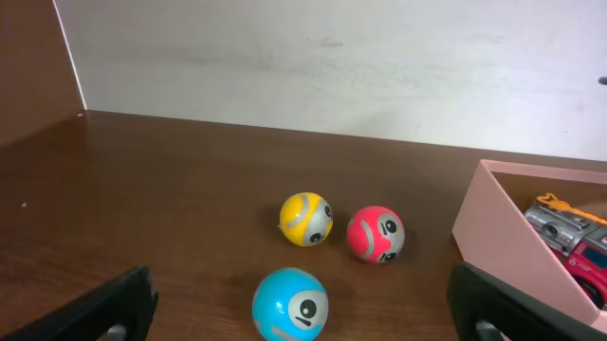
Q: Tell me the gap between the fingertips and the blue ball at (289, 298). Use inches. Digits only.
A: 5.5
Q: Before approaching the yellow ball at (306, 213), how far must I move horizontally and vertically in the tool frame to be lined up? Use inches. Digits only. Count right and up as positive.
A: [0.1, -4.3]
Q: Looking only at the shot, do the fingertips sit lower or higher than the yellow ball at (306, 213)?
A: lower
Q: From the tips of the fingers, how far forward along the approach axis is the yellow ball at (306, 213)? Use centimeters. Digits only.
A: 19.8
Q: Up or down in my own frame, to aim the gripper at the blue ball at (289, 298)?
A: down
